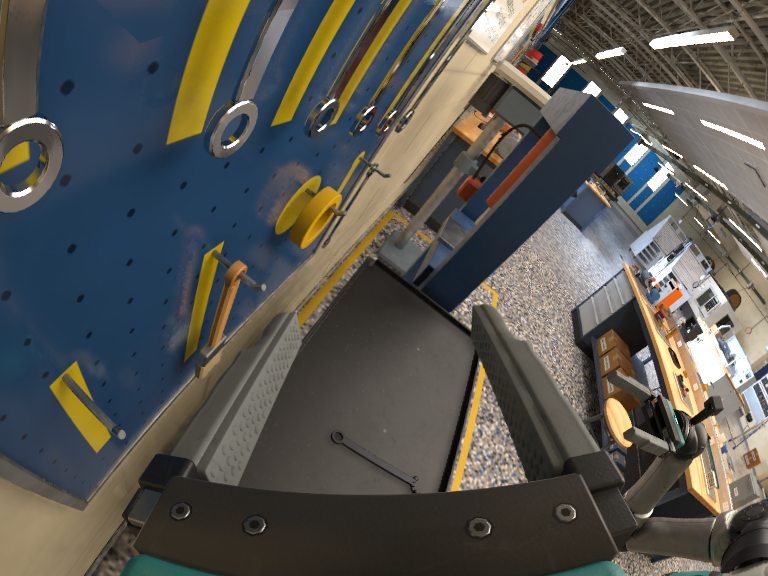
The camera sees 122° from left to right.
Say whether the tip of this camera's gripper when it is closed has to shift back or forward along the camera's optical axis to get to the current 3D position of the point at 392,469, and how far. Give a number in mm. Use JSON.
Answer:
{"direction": "forward", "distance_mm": 516}

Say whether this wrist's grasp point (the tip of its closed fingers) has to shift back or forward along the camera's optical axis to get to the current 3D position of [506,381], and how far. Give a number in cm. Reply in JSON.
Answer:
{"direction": "back", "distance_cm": 5.9}

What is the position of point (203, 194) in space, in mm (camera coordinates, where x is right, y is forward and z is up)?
(-149, 266, 77)

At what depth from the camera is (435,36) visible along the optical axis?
488 mm

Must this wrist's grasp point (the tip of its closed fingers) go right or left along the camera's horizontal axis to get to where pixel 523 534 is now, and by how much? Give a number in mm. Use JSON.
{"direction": "right", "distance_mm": 22}

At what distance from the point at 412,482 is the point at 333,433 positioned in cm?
20.1

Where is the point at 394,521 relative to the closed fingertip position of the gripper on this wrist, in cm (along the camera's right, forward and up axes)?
(0.1, -11.7, -2.1)

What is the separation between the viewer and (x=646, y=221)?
2003.4 cm

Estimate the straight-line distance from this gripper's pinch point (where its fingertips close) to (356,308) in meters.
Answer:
0.768

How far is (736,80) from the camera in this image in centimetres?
461.8

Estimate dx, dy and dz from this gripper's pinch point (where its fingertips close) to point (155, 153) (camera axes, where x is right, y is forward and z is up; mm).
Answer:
(-138, 11, 99)

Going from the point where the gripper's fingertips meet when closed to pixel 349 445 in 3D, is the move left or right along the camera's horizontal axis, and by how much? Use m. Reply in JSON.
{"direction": "left", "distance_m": 0.069}

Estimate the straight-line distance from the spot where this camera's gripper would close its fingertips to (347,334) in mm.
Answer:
707

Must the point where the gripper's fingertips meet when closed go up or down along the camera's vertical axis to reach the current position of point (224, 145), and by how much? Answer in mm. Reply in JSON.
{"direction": "up", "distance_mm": 100}

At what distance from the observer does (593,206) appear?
6.686m

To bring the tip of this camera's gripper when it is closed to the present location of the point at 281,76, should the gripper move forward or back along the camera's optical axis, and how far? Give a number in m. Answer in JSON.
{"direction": "forward", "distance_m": 0.074}

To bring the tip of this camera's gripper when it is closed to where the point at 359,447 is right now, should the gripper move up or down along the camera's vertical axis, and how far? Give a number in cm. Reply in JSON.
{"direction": "down", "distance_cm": 30.4}

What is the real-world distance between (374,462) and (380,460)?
1.5 centimetres

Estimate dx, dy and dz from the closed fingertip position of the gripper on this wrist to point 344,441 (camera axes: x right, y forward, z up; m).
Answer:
(-0.079, 0.506, -0.288)
